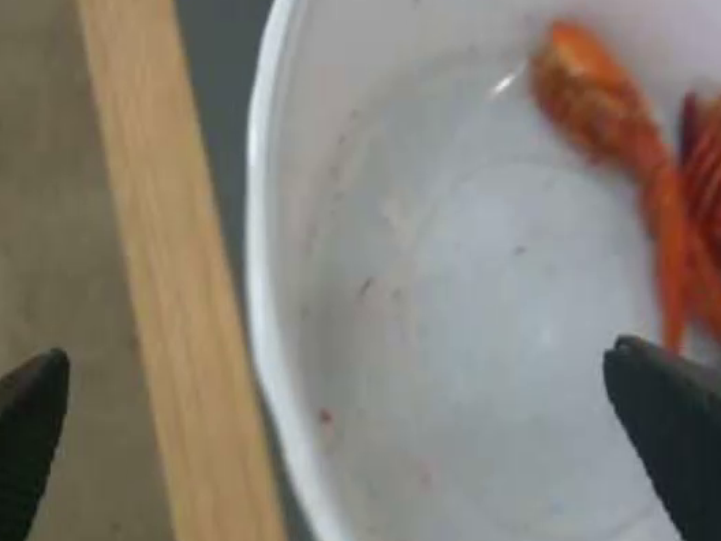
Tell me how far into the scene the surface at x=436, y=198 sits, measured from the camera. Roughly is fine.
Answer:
about 27 cm
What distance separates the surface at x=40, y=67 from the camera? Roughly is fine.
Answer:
about 106 cm
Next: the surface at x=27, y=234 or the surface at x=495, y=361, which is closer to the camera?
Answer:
the surface at x=495, y=361
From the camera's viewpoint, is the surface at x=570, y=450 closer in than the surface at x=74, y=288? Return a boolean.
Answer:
true
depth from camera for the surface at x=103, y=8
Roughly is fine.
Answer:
about 26 cm
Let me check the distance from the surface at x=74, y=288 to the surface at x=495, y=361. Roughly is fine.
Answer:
about 89 cm
